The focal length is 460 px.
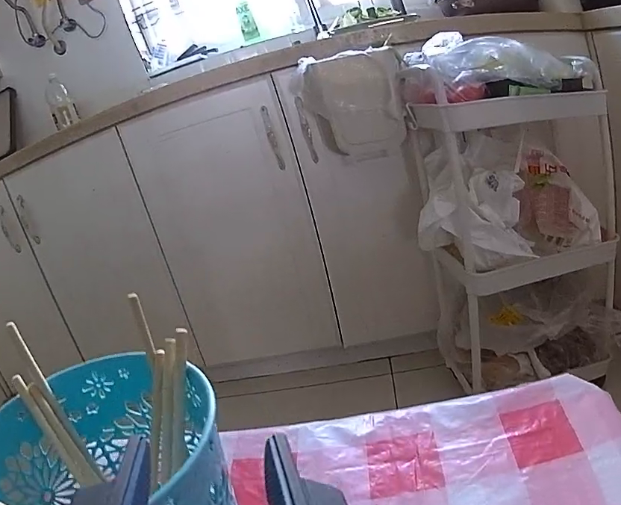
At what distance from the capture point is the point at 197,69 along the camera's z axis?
144.0 centimetres

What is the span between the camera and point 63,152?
987 millimetres

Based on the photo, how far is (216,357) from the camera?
1173mm

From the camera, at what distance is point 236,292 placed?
43.32 inches

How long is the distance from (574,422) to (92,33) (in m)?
1.68

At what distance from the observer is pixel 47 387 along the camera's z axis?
0.21 meters

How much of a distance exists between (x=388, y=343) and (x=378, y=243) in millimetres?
270

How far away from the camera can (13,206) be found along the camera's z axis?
1032mm

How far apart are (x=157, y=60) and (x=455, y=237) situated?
1185 millimetres

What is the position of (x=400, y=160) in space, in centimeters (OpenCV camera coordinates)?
(19.6, -19.7, 96.2)

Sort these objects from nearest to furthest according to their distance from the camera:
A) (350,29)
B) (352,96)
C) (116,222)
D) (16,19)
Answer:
1. (352,96)
2. (350,29)
3. (116,222)
4. (16,19)

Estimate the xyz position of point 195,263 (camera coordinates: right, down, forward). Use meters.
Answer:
(-0.275, 0.024, 1.079)

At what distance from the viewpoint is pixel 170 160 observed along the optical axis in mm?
994

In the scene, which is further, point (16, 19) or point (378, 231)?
point (16, 19)

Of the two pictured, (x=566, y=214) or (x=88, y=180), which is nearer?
(x=566, y=214)

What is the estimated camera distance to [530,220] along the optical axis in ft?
3.01

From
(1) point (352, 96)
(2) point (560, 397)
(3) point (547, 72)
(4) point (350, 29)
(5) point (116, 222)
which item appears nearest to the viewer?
(2) point (560, 397)

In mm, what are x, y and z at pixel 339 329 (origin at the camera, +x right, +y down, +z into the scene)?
(72, 187, 1123)

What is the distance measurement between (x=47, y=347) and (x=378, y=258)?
3.201ft

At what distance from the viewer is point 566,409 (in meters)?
0.31

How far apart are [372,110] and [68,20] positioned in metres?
1.22

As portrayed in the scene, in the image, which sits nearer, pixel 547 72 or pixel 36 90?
pixel 547 72

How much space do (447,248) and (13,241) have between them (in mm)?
1082
